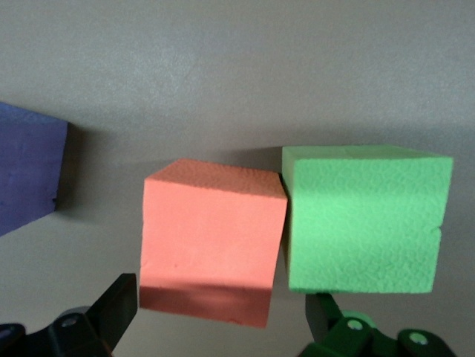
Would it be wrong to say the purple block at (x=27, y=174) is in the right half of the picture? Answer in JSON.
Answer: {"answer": "yes"}
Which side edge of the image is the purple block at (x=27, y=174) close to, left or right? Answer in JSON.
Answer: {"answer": "left"}
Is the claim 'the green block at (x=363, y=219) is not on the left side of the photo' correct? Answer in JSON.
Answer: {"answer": "yes"}
